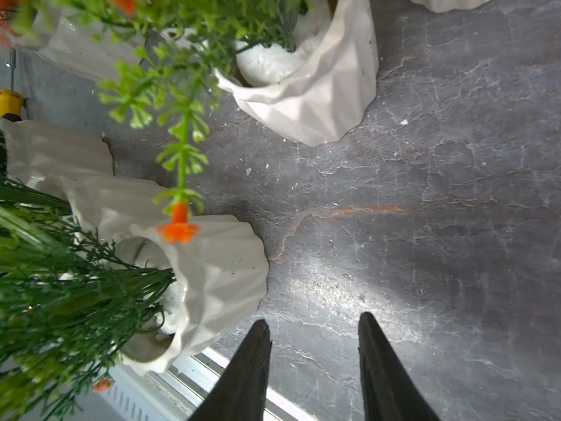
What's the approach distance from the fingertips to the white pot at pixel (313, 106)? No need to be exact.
About 7 cm
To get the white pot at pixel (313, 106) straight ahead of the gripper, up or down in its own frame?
Up
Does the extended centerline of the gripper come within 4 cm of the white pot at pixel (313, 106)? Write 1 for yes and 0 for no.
0
